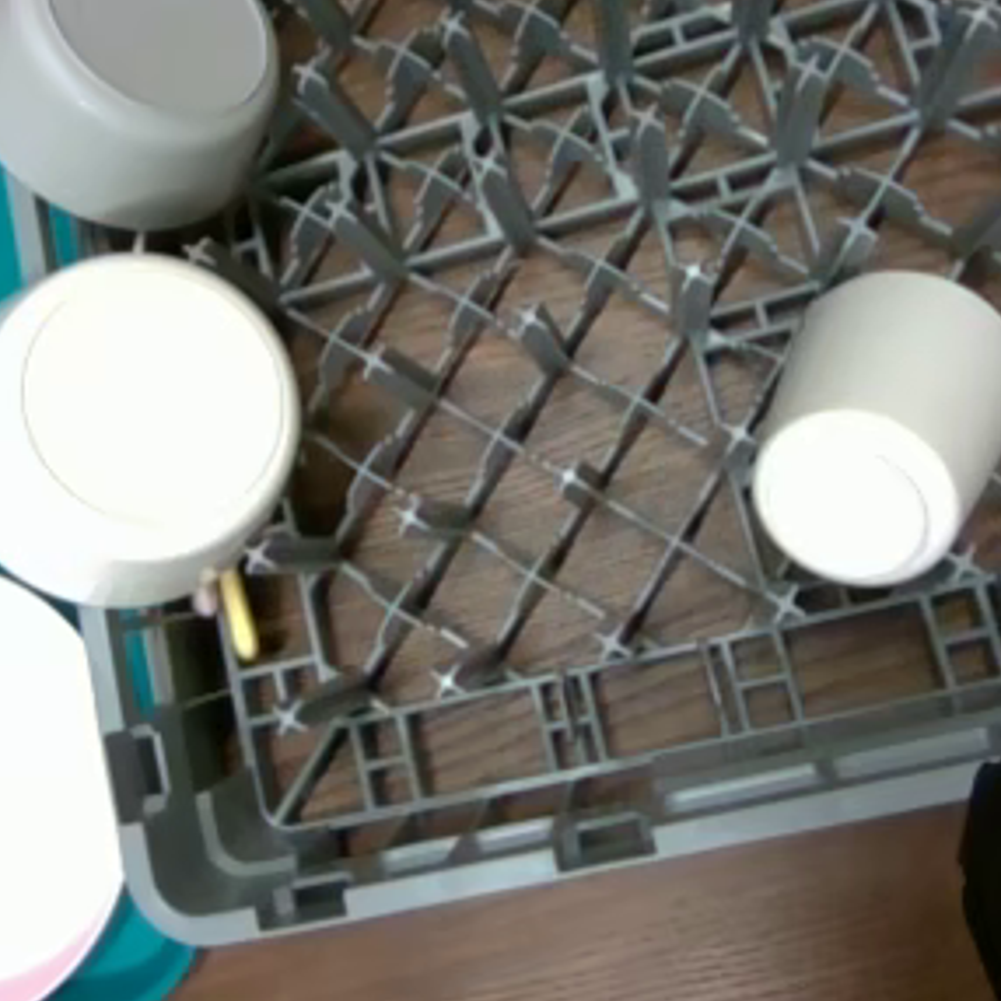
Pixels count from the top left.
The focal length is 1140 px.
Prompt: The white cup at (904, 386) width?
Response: 0.062 metres

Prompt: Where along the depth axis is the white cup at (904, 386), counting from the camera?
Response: 0.318 metres

